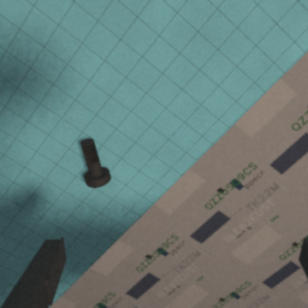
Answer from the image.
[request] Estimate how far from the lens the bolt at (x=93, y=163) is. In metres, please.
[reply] I'd say 0.199 metres.
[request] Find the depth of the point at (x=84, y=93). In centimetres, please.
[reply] I'd say 19.1 centimetres.
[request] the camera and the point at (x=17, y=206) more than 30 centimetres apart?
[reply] no
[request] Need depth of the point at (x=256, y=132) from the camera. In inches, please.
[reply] The depth is 42.6 inches.
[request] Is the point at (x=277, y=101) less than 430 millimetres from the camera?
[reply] no
